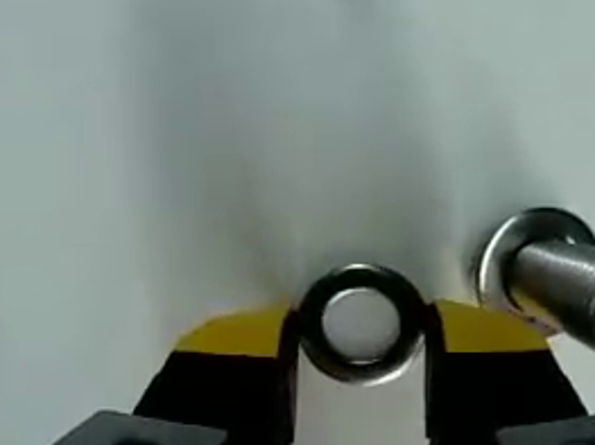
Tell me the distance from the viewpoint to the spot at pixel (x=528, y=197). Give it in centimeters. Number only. 12
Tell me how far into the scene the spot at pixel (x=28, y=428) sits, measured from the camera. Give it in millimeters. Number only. 145
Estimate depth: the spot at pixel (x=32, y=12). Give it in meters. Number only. 0.14
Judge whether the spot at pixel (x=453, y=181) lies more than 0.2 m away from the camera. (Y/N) N
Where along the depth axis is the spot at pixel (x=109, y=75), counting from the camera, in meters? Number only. 0.13
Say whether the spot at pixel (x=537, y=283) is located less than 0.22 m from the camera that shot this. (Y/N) Y
